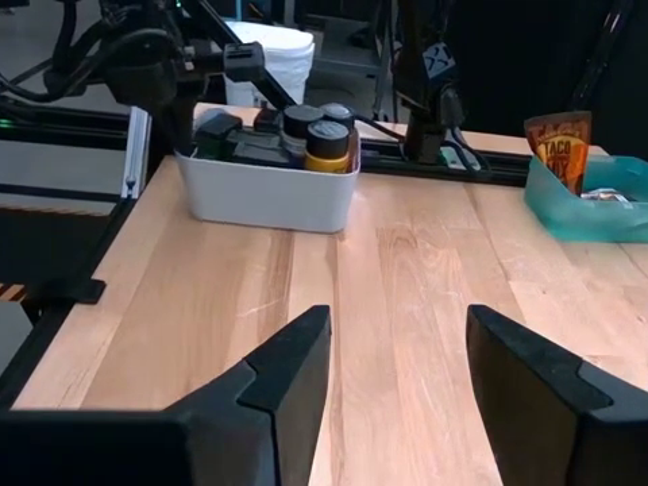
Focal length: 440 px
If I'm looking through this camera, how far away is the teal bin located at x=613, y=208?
Approximately 0.507m
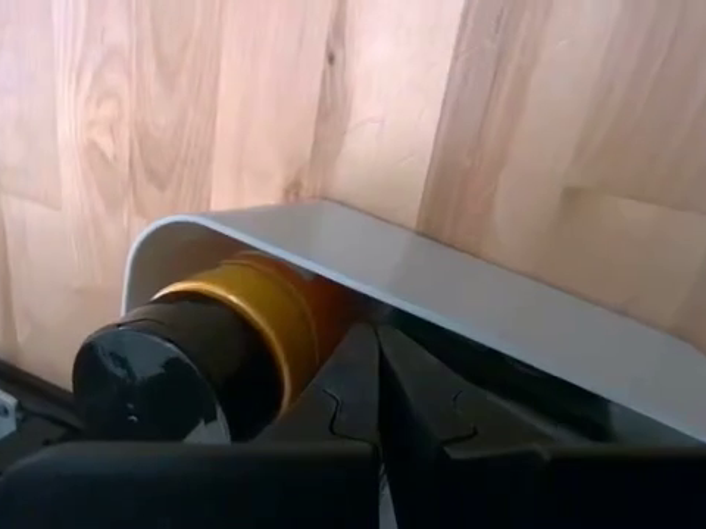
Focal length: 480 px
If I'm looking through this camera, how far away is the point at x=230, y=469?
Approximately 0.034m
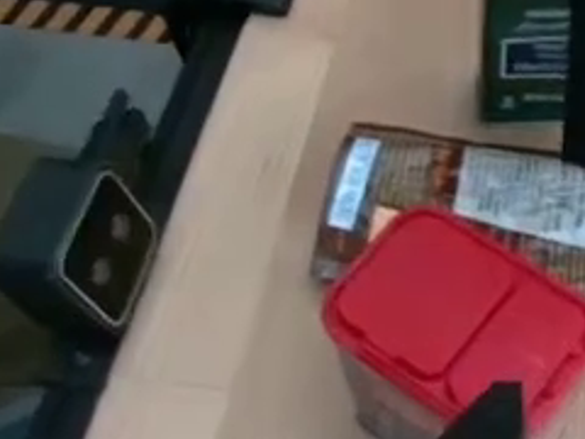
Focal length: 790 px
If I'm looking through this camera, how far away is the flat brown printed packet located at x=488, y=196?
Approximately 0.294m
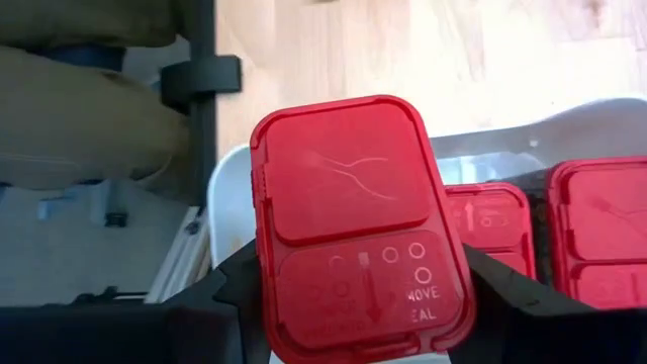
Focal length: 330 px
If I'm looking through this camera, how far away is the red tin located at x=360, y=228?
Approximately 0.076m
